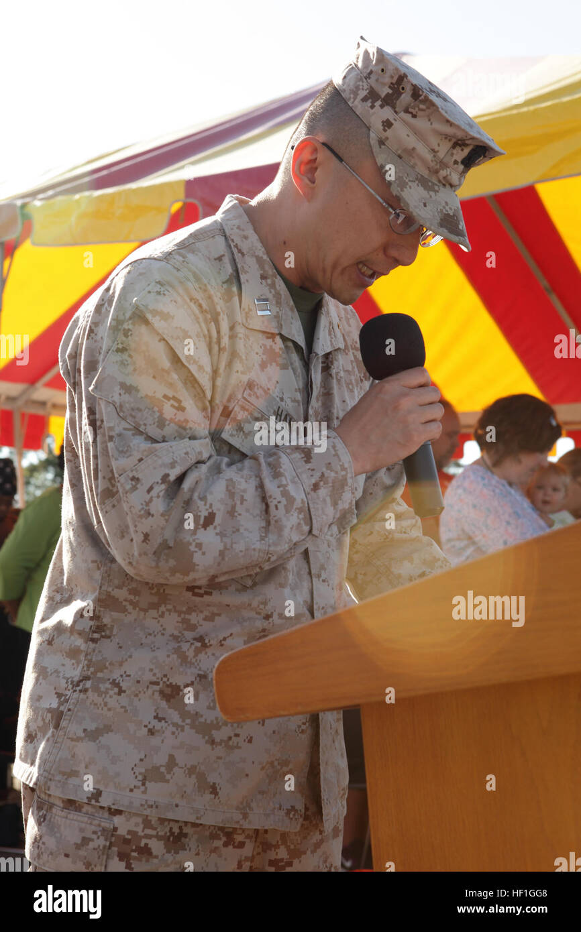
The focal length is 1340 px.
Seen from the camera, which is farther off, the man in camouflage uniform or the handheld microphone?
the handheld microphone
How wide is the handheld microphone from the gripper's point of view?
0.05 m
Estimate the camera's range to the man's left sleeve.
1.42 m
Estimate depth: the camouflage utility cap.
1.28 m
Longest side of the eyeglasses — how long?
0.17 m
